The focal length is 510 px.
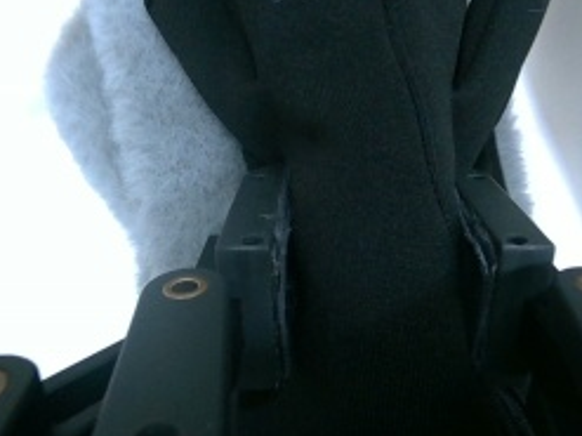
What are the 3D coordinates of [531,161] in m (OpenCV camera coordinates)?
(0.087, -0.020, 0.178)

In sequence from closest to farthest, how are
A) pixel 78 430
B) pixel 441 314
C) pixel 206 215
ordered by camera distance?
1. pixel 78 430
2. pixel 441 314
3. pixel 206 215

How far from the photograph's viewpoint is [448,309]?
9.2 cm

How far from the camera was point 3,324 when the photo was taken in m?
0.161

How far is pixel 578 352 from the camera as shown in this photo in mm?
64

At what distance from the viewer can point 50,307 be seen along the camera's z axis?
0.162 meters

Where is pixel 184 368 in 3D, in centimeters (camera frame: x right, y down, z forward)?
(-1.2, 1.8, 6.2)

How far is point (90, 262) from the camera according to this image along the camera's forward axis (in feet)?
0.539

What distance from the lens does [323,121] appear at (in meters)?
0.099

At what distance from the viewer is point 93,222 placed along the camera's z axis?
16.6 cm

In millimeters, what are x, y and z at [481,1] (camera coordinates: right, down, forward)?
(39, -44, 101)

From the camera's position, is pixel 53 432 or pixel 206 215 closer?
pixel 53 432

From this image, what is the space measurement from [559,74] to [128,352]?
0.603ft

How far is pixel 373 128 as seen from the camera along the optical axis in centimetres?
9.6

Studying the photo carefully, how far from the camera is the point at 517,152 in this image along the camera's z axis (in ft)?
0.585

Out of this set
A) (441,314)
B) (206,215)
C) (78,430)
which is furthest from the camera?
(206,215)

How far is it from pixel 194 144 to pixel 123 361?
0.327ft

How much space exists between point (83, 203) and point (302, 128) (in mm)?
95

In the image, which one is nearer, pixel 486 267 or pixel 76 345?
pixel 486 267

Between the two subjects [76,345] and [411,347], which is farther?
[76,345]

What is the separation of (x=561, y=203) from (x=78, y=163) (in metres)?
0.165

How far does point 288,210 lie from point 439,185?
2.9cm

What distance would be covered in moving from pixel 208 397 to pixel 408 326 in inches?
1.86
